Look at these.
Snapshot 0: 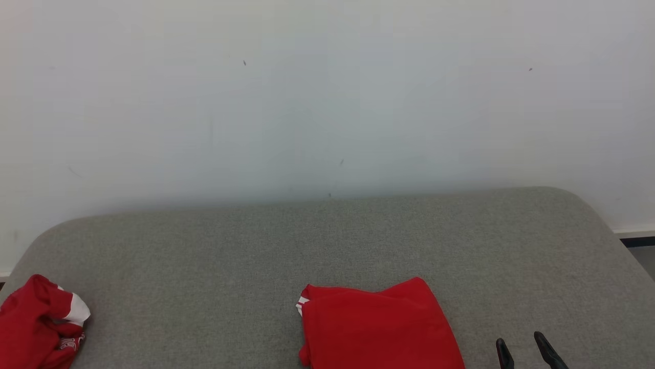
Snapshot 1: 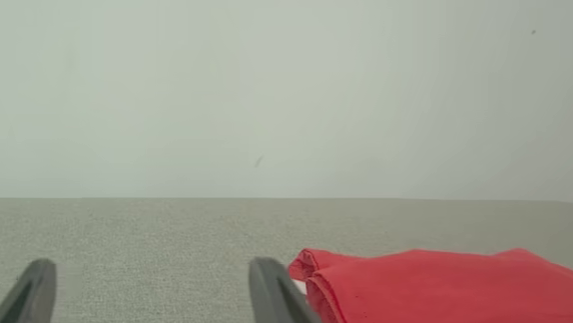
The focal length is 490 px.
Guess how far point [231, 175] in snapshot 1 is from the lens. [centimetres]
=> 72.4
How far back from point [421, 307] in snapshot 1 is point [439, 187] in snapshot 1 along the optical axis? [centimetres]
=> 54.9
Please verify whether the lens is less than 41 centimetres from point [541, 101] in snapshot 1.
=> Nope.
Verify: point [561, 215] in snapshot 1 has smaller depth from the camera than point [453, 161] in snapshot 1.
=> Yep.
